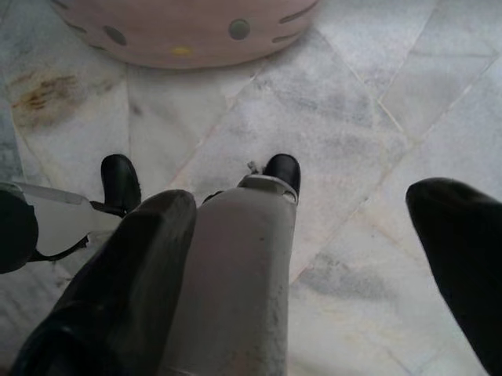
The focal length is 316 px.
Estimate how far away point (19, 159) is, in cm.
65.8
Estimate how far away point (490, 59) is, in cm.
57.2
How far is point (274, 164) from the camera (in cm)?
59.4
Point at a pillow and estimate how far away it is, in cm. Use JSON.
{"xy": [184, 32], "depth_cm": 45.0}
